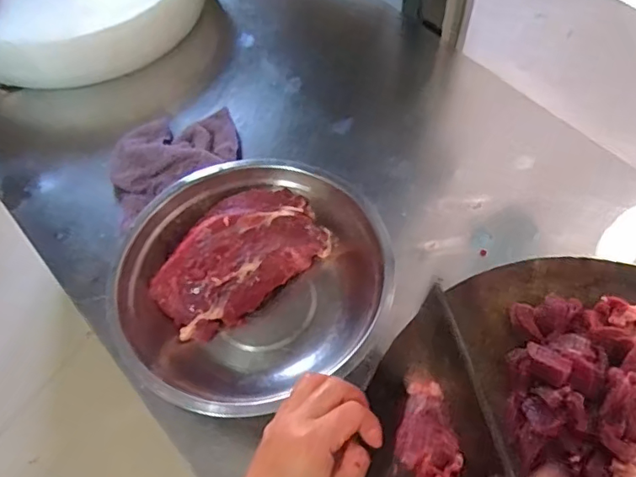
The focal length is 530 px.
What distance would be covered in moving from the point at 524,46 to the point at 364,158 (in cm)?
49.6

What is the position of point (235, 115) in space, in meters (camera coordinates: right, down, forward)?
(-0.108, -0.161, 0.706)

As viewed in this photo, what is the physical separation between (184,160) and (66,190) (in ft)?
0.506

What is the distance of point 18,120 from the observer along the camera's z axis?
0.733 m

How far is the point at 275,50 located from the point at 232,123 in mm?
161

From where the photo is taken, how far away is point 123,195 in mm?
650

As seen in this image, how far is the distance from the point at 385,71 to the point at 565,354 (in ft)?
1.905

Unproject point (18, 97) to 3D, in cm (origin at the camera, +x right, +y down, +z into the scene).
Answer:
(-41.0, -19.4, 75.9)

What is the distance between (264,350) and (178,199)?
183mm

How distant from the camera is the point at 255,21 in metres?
0.824

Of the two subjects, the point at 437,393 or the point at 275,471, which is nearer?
the point at 275,471

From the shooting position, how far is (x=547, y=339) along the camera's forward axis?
477mm

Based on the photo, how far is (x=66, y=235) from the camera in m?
0.636

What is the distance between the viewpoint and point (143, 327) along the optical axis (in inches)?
21.00

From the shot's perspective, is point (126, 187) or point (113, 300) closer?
point (113, 300)

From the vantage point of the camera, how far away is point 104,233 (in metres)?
0.635

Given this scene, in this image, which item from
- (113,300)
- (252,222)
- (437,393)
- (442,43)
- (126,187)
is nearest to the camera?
(437,393)

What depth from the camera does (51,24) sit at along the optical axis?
0.718m

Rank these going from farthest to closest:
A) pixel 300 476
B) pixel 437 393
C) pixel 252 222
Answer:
pixel 252 222
pixel 437 393
pixel 300 476

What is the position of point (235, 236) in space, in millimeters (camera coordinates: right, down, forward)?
(-84, -2, 549)

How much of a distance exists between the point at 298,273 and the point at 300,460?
0.802 feet

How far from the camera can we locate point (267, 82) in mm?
745

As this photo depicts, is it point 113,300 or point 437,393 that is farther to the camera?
point 113,300
